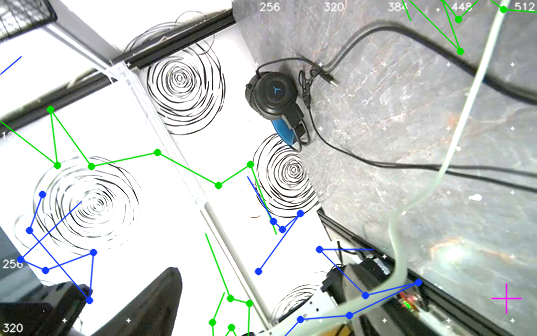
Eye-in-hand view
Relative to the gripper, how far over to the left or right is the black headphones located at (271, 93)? right 25 mm
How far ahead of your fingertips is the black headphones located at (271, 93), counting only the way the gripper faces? 376 mm
